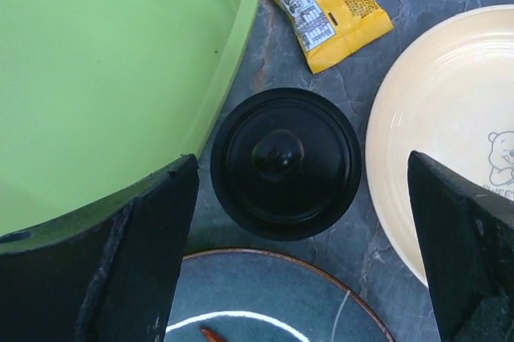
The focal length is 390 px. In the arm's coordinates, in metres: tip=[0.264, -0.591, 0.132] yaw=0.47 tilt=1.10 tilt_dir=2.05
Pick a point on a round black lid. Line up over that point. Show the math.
Round black lid: at (286, 162)
Going straight down, the gripper lands at: (301, 166)
Error right in the image ≈ -0.006 m
Error up in the image ≈ 0.002 m
Image right, in the arm's axes = (cos(yaw), sin(yaw)) = (cos(0.47), sin(0.47)) = (0.892, 0.453)
Image up, in the arm's axes = (-sin(yaw), cos(yaw)) = (-0.453, 0.892)
Move = error right * image right + error up * image up = -0.006 * (0.892, 0.453) + 0.002 * (-0.453, 0.892) = (-0.006, -0.001) m
New position = tip + move = (0.264, -0.591) + (-0.006, -0.001) = (0.258, -0.592) m
Length of the move = sqrt((-0.006)^2 + (-0.001)^2) = 0.006 m
Lined up before the move (within 0.02 m)? 0.006 < 0.02, so yes
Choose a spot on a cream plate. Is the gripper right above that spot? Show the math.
Cream plate: at (461, 104)
Going straight down, the gripper lands at: (301, 166)
Error right in the image ≈ 0.104 m
Error up in the image ≈ 0.053 m
Image right, in the arm's axes = (cos(yaw), sin(yaw)) = (cos(0.47), sin(0.47)) = (0.892, 0.453)
Image up, in the arm's axes = (-sin(yaw), cos(yaw)) = (-0.453, 0.892)
Move = error right * image right + error up * image up = 0.104 * (0.892, 0.453) + 0.053 * (-0.453, 0.892) = (0.069, 0.094) m
New position = tip + move = (0.264, -0.591) + (0.069, 0.094) = (0.333, -0.497) m
Length of the move = sqrt(0.069^2 + 0.094^2) = 0.117 m
Lined up (within 0.02 m)? 0.117 >= 0.02, so no
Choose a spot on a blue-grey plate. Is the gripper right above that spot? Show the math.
Blue-grey plate: at (271, 303)
Going straight down, the gripper lands at: (301, 166)
Error right in the image ≈ -0.022 m
Error up in the image ≈ -0.072 m
Image right, in the arm's axes = (cos(yaw), sin(yaw)) = (cos(0.47), sin(0.47)) = (0.892, 0.453)
Image up, in the arm's axes = (-sin(yaw), cos(yaw)) = (-0.453, 0.892)
Move = error right * image right + error up * image up = -0.022 * (0.892, 0.453) + (-0.072) * (-0.453, 0.892) = (0.013, -0.074) m
New position = tip + move = (0.264, -0.591) + (0.013, -0.074) = (0.277, -0.665) m
Length of the move = sqrt(0.013^2 + (-0.074)^2) = 0.075 m
Lined up (within 0.02 m)? 0.075 >= 0.02, so no
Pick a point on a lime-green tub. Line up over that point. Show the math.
Lime-green tub: at (92, 24)
Going straight down, the gripper lands at: (301, 166)
Error right in the image ≈ -0.156 m
Error up in the image ≈ 0.114 m
Image right, in the arm's axes = (cos(yaw), sin(yaw)) = (cos(0.47), sin(0.47)) = (0.892, 0.453)
Image up, in the arm's axes = (-sin(yaw), cos(yaw)) = (-0.453, 0.892)
Move = error right * image right + error up * image up = -0.156 * (0.892, 0.453) + 0.114 * (-0.453, 0.892) = (-0.191, 0.031) m
New position = tip + move = (0.264, -0.591) + (-0.191, 0.031) = (0.073, -0.560) m
Length of the move = sqrt((-0.191)^2 + 0.031^2) = 0.193 m
Lined up before the move (within 0.02 m)? 0.193 >= 0.02, so no
